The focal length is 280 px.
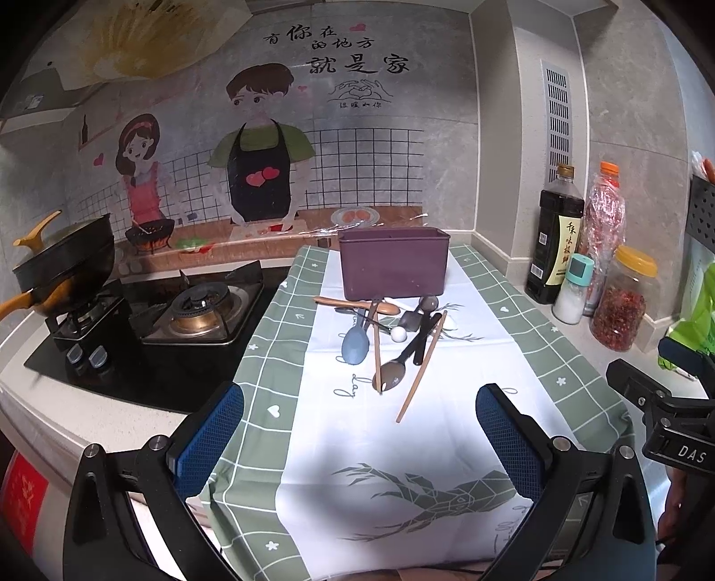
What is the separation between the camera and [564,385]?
0.26 m

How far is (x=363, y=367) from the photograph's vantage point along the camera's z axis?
1.108 feet

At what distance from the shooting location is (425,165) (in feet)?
1.94

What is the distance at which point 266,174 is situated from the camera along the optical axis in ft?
1.93

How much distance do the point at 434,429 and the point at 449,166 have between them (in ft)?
1.95

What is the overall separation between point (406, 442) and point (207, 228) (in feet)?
2.29

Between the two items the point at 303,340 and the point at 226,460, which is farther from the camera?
the point at 303,340

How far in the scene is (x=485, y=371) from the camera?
31.5 centimetres

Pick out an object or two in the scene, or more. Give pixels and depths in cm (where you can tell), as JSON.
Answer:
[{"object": "green-and-white cloth", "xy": [402, 438], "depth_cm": 24.4}, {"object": "wok", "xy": [67, 264]}, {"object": "dark spoon", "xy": [393, 371], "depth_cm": 32.6}, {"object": "blue spoon", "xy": [356, 346], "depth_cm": 35.0}, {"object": "wooden spoon", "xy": [357, 305], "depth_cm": 45.6}, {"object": "purple bin", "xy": [393, 264], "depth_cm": 45.0}]

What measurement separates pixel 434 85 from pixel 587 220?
0.46 meters

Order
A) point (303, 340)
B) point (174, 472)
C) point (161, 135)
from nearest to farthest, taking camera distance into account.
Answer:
point (174, 472) < point (303, 340) < point (161, 135)

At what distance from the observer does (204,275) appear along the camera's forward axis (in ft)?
2.00

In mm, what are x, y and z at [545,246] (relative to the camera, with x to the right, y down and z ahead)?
(340, -103, 410)

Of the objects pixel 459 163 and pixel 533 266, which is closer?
pixel 533 266

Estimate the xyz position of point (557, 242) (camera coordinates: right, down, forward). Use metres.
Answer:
(0.352, -0.107, 0.387)

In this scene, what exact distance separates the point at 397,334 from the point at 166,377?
0.34 meters

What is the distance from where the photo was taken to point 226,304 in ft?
1.46

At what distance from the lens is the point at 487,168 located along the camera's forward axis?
549 millimetres
